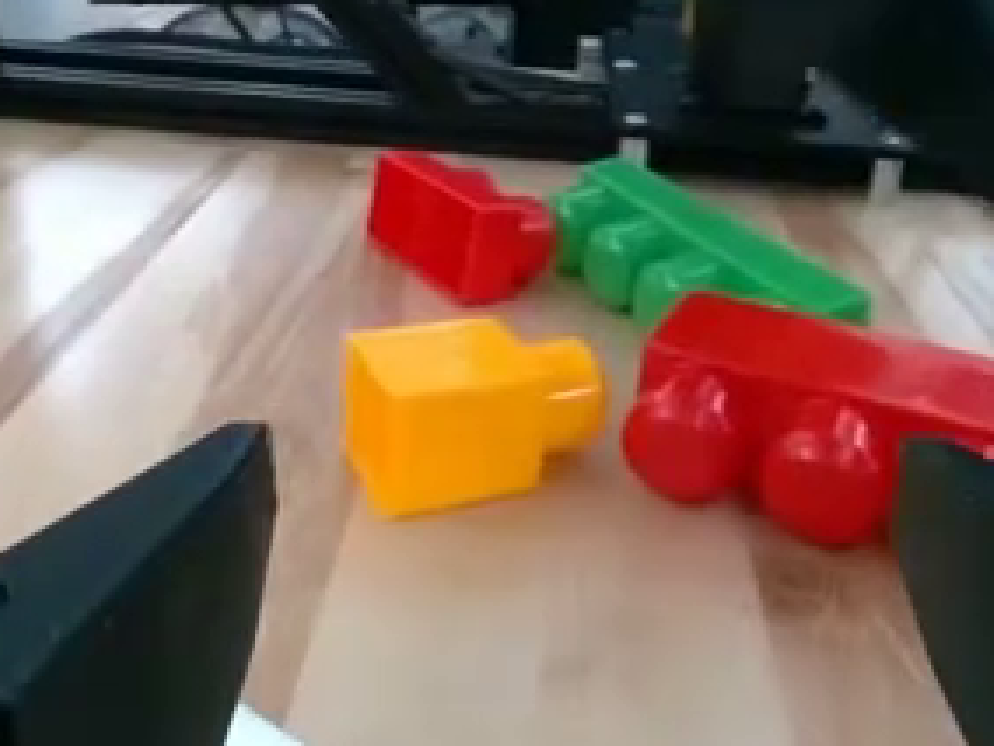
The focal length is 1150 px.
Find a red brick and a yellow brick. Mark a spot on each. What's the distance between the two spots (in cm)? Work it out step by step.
Red brick: pixel (859, 408), depth ≈ 24.3 cm
Yellow brick: pixel (463, 408), depth ≈ 24.6 cm
Offset across the image ≈ 8.4 cm
Depth offset = 24.6 - 24.3 = 0.3 cm
Total distance = sqrt(offset across the image^2 + depth offset^2) = sqrt(8.4^2 + 0.3^2) = 8.4 cm
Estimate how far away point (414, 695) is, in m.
0.20
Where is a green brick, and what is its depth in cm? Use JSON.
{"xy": [708, 250], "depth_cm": 32.9}
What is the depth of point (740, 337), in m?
0.27
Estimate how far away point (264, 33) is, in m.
0.72
